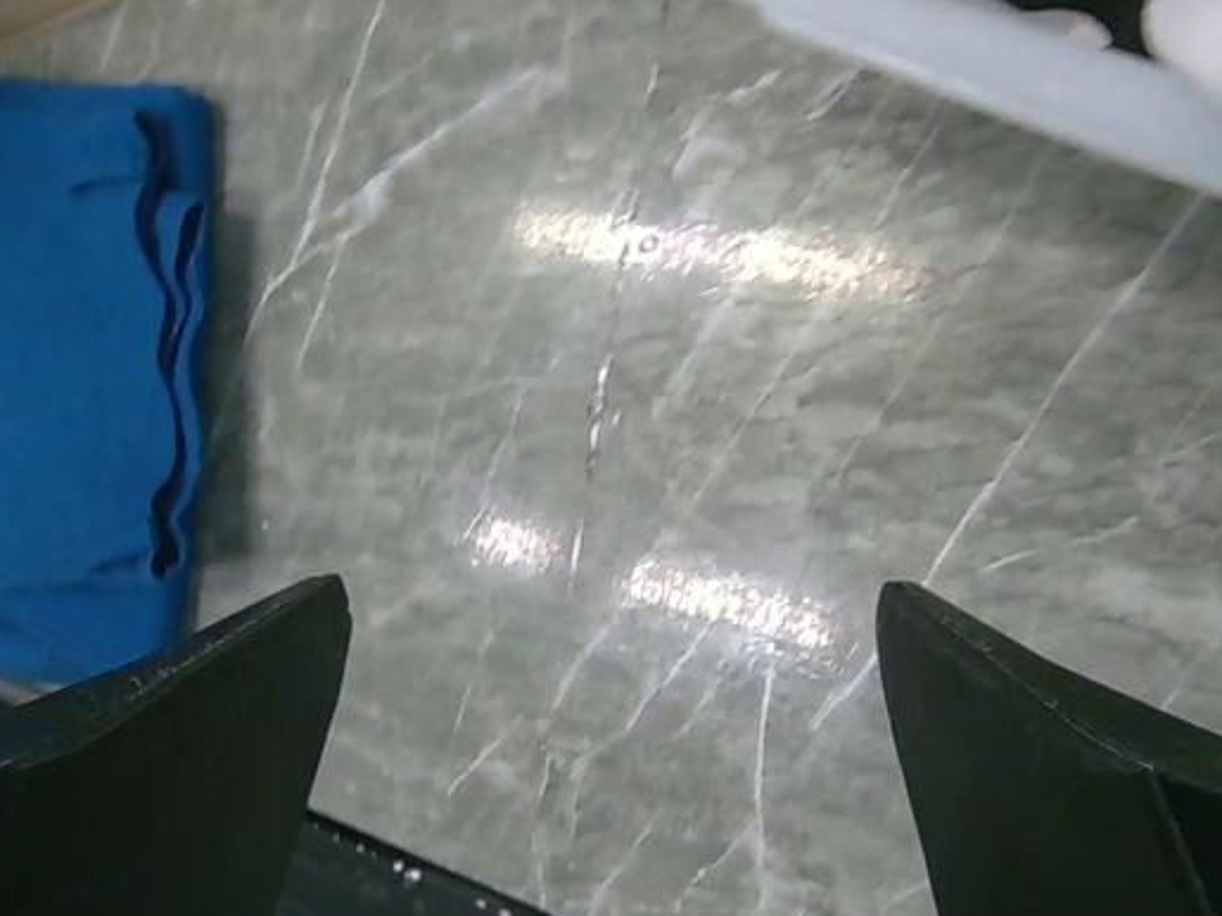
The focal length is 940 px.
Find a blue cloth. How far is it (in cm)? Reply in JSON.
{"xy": [34, 212], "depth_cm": 40.5}
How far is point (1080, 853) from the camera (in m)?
0.08
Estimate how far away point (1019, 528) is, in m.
0.28
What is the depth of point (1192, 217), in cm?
26.0
